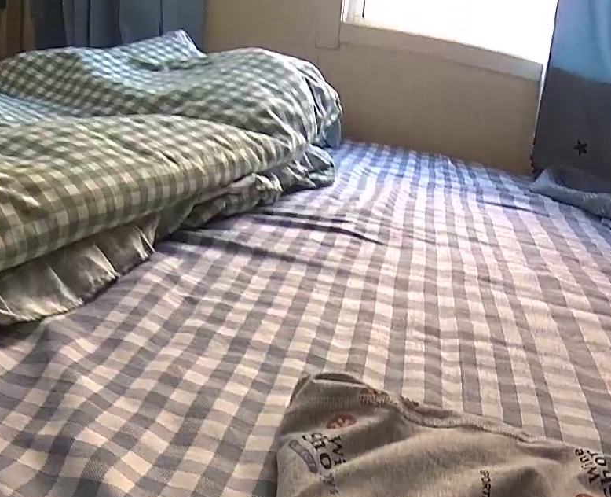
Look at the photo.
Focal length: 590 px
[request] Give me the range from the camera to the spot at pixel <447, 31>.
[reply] 1350 mm
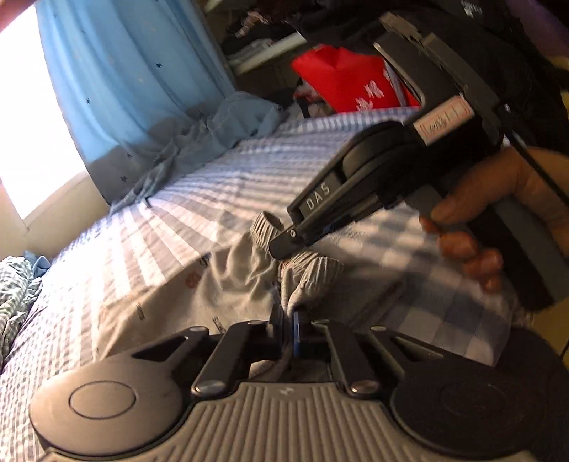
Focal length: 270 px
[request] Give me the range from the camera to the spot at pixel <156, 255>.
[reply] 433 mm
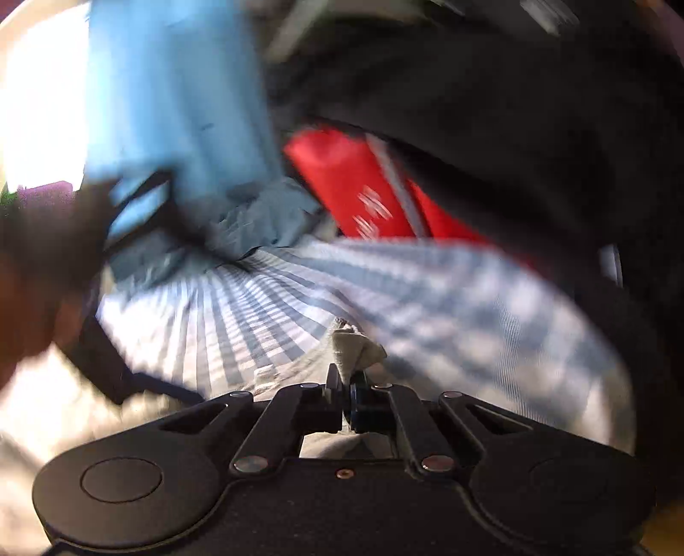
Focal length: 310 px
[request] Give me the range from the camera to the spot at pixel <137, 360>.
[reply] 360 mm
